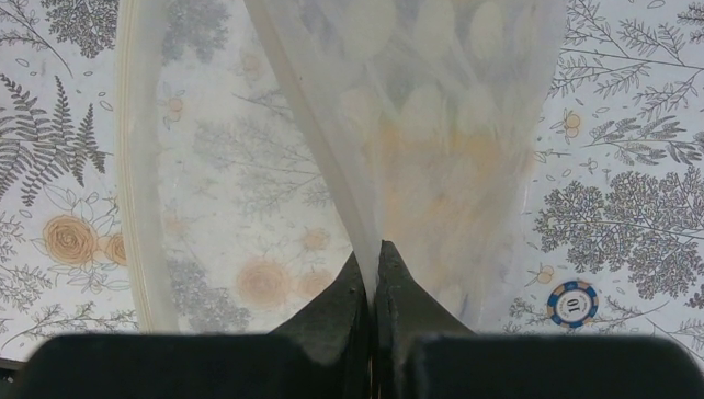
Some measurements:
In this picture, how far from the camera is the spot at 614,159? approx. 33.3 cm
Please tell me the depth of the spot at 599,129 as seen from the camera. approx. 32.7 cm
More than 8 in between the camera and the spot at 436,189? yes
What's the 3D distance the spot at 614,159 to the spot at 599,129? approx. 2.6 cm
